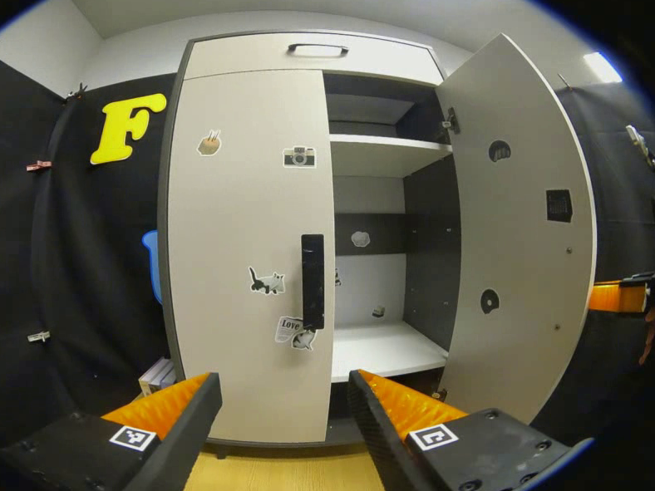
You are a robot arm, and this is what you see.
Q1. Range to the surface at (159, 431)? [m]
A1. about 0.064 meters

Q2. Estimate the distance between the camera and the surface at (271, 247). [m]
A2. about 0.382 meters

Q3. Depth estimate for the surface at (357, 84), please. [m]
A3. about 0.445 meters

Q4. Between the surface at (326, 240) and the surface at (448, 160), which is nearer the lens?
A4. the surface at (326, 240)

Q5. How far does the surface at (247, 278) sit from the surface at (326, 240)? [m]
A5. about 0.134 meters

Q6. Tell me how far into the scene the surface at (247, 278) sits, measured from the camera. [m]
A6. about 0.377 meters

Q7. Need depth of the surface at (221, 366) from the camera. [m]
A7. about 0.378 meters

